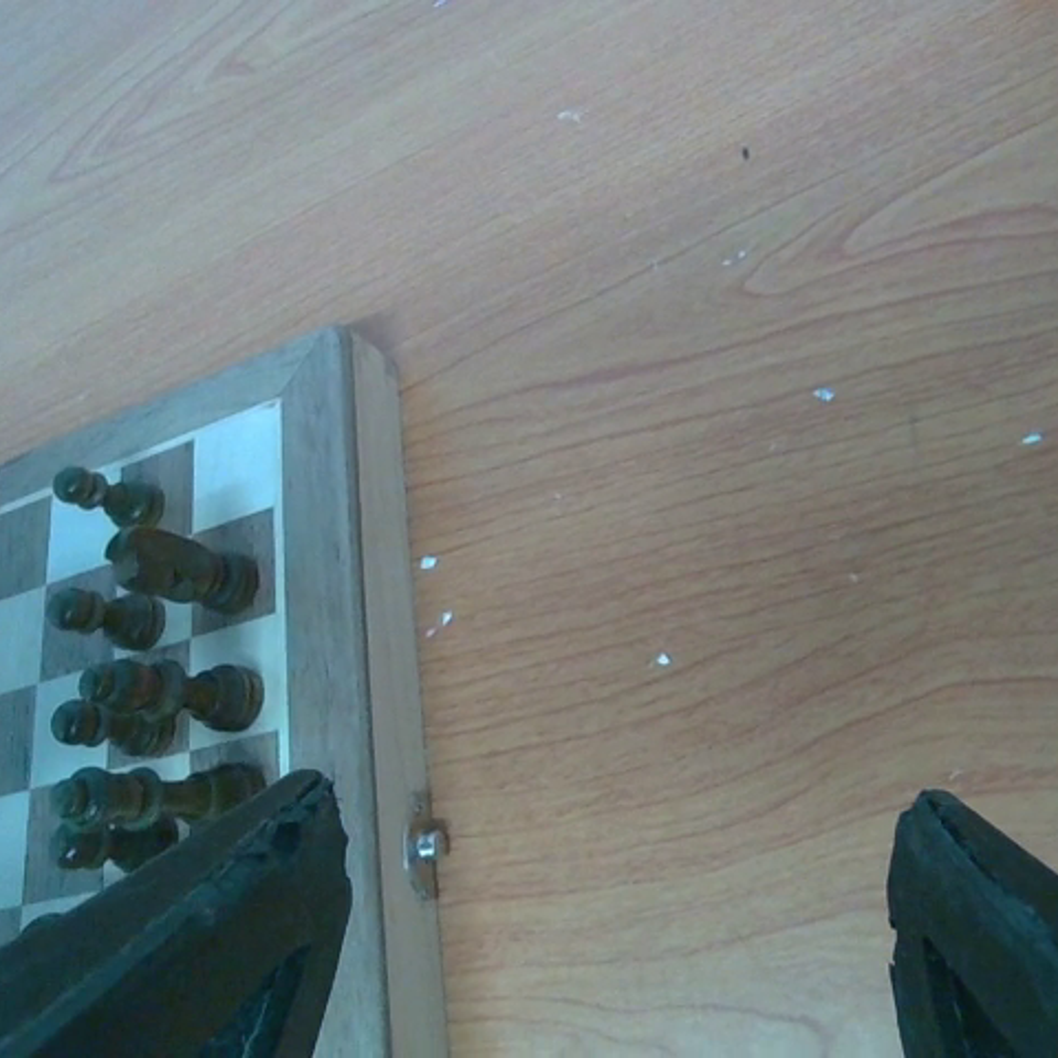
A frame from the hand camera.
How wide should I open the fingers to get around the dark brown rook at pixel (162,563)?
About 1.5cm
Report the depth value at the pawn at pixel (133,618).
About 23.4cm
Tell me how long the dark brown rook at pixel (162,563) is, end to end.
About 3.8cm
